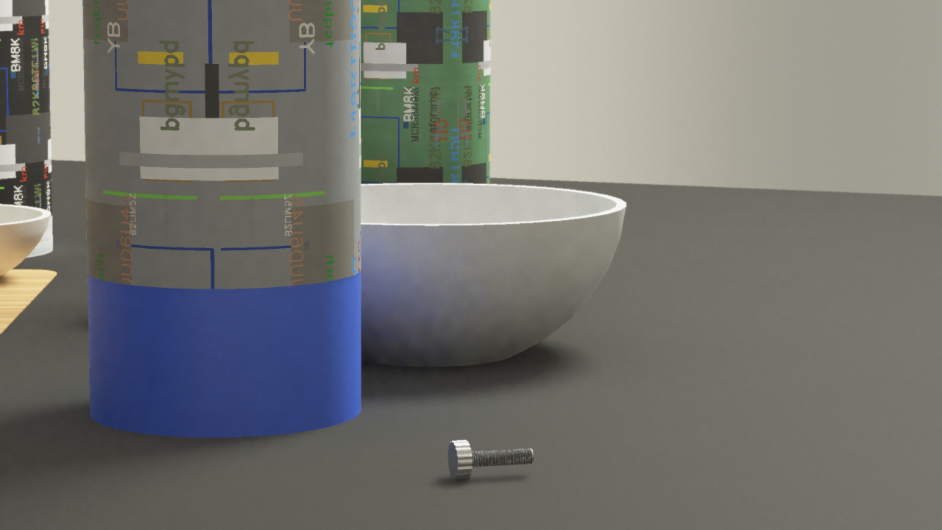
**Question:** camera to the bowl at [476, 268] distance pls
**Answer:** The distance between the lens and the bowl at [476, 268] is 739 mm.

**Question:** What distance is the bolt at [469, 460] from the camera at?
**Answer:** Along the camera's viewing axis, the bolt at [469, 460] is 610 mm out.

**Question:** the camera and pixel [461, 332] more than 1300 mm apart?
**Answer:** nope

